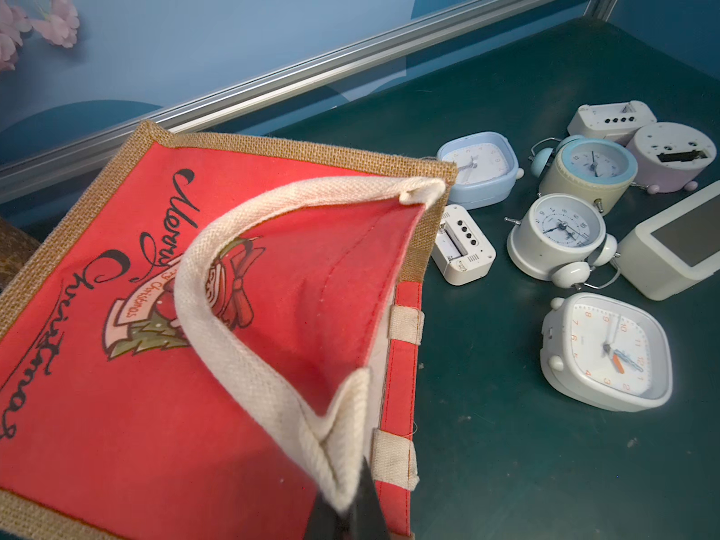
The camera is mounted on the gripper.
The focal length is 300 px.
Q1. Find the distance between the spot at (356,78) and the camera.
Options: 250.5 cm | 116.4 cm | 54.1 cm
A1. 54.1 cm

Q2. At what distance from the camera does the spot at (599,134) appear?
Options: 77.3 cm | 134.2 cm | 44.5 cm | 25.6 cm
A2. 44.5 cm

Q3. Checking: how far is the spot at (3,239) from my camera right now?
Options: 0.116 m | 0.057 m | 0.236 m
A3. 0.236 m

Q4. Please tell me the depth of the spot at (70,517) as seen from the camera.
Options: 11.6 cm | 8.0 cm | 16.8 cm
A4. 11.6 cm

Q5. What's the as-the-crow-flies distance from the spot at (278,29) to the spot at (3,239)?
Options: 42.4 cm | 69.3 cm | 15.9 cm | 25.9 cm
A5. 42.4 cm

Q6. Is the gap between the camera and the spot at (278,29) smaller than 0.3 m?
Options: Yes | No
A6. No

